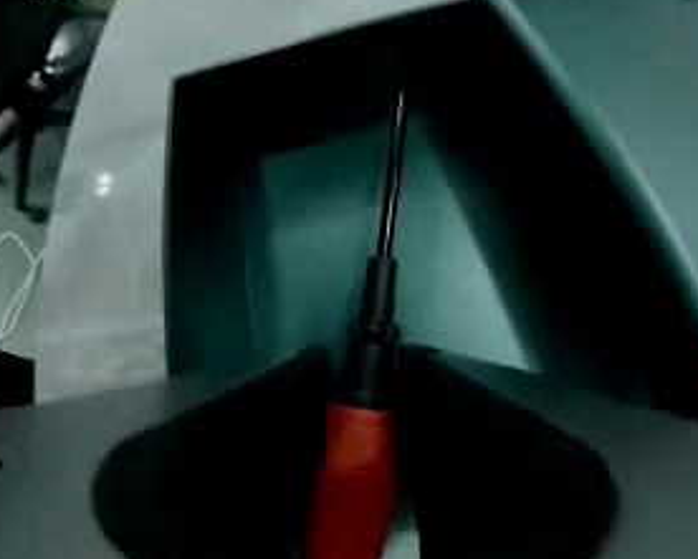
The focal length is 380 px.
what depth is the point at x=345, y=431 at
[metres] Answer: The depth of the point at x=345, y=431 is 0.111 metres.
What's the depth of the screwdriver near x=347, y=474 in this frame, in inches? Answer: Seen from the camera, the screwdriver near x=347, y=474 lies at a depth of 4.3 inches.
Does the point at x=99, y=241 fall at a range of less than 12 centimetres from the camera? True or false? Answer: false
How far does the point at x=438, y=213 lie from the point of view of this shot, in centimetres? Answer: The range from the camera to the point at x=438, y=213 is 15.2 centimetres.
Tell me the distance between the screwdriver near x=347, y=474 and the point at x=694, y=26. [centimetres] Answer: The real-world distance between the screwdriver near x=347, y=474 and the point at x=694, y=26 is approximately 17.8 centimetres.
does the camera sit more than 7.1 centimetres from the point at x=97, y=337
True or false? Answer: true
